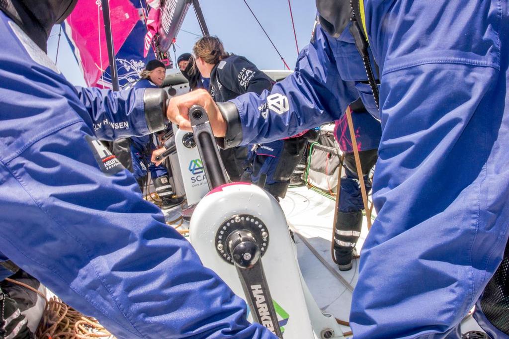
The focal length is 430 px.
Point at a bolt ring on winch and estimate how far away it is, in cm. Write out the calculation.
Position in the image: (244, 232)
Endpoints: (215, 245), (268, 232)
Span in the image = √((268 − 215)² + (245 − 232)²) = 55 px
Physical span ≈ 13.8 cm
Depth = focal length × physical span / span in the image = 430 × 13.8 / 55 = 107.9 cm
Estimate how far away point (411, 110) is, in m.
0.727
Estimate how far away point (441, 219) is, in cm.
70.7
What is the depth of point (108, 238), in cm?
74.5
